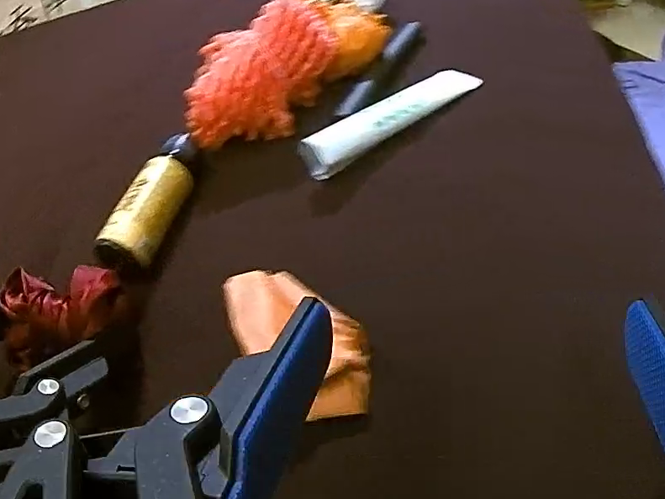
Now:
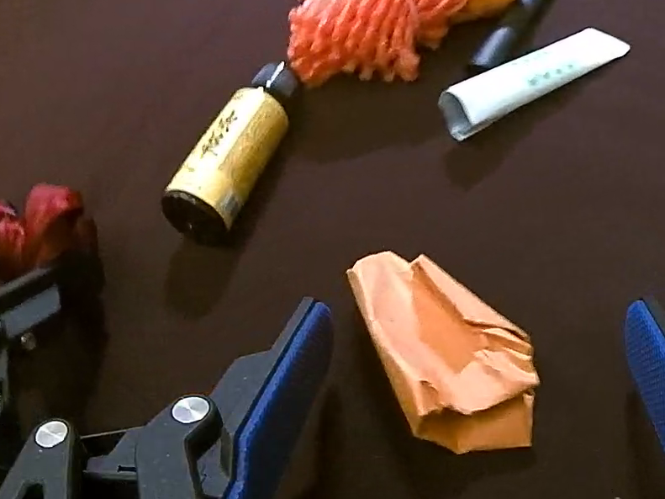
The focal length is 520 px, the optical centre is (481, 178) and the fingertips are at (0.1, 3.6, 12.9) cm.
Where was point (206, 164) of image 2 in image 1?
[124, 218]
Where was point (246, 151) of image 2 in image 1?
[156, 205]
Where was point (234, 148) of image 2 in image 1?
[145, 203]
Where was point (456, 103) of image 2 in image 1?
[311, 151]
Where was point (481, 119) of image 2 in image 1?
[335, 161]
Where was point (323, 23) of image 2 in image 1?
[210, 98]
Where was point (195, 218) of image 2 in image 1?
[119, 261]
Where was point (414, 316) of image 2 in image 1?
[271, 318]
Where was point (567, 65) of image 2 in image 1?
[414, 105]
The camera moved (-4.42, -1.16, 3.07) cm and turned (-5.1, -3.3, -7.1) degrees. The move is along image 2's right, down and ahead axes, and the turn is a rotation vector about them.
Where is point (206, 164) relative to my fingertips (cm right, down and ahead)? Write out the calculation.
Same point in image 1: (124, 218)
Lens distortion: too large to triangulate
Estimated depth ≈ 14.0 cm
Right of the camera ≈ -8.3 cm
Down from the camera ≈ -0.4 cm
Offset = (right, down, depth) - fingertips = (-8.3, -0.4, 14.0) - (0.1, 3.6, 12.9) = (-8.4, -4.0, 1.1) cm
If I closed now, would that point be between the fingertips? no
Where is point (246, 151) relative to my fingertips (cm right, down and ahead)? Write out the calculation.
Same point in image 1: (156, 205)
Lens distortion: too large to triangulate
Estimated depth ≈ 15.1 cm
Right of the camera ≈ -7.4 cm
Down from the camera ≈ -0.8 cm
Offset = (right, down, depth) - fingertips = (-7.4, -0.8, 15.1) - (0.1, 3.6, 12.9) = (-7.5, -4.4, 2.2) cm
If I closed now, would that point be between the fingertips? no
